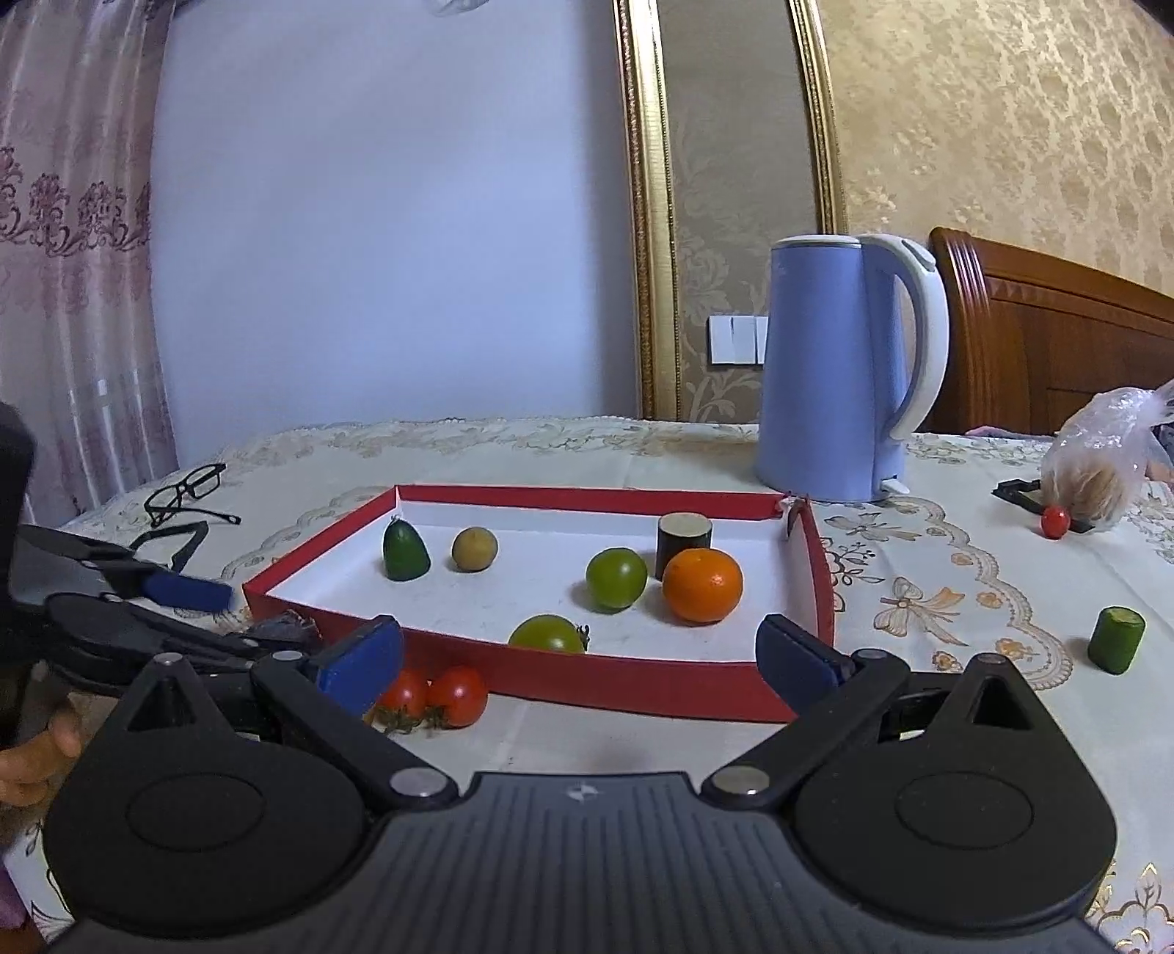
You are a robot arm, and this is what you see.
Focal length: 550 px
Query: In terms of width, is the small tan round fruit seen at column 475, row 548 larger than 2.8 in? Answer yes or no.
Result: No
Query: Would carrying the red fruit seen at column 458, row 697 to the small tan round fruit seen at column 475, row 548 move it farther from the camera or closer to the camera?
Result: farther
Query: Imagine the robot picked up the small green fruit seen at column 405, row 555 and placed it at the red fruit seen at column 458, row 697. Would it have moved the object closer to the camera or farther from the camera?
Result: closer
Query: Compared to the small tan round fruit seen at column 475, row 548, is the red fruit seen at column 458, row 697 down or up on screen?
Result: down
